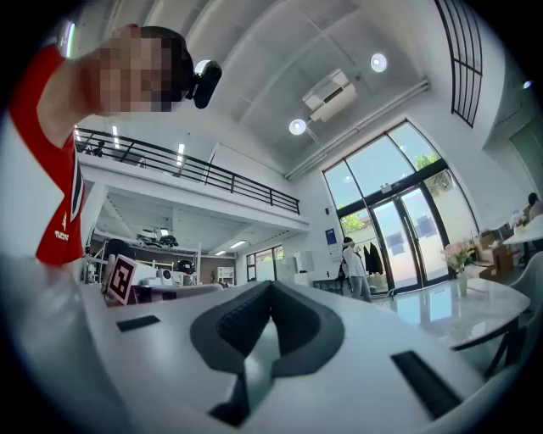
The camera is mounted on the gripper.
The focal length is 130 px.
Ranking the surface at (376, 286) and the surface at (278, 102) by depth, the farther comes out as the surface at (278, 102).
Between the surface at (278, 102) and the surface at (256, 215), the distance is 3.81 meters.
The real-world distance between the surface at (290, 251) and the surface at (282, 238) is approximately 0.64 meters.
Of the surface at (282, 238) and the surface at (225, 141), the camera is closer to the surface at (225, 141).
